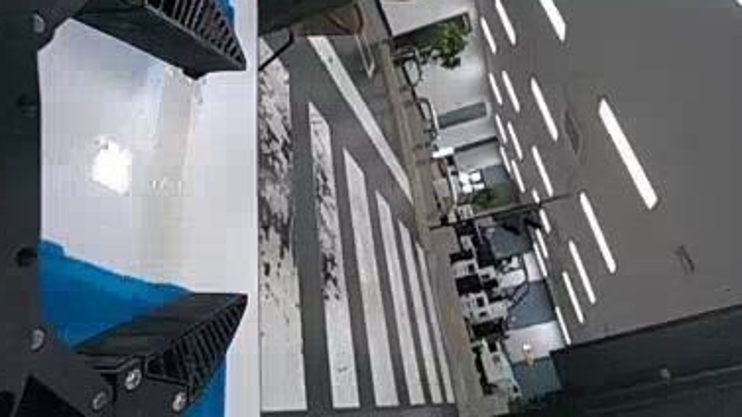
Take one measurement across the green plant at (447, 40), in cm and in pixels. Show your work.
Real span ≈ 76.3 cm
Edges: (439, 62), (454, 24)
Span in the image = √((454 - 439)² + (62 - 24)²) = 41 px
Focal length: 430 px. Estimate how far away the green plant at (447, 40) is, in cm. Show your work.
Distance from the camera = focal length × real span / span in the image = 430 × 76.3 / 41 = 800.2 cm
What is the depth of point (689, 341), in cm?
135.8
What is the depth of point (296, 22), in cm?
163.2
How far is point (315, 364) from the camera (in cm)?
231.1
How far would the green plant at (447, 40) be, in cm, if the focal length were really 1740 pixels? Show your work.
Distance from the camera = focal length × real span / span in the image = 1740 × 76.3 / 41 = 3238.1 cm
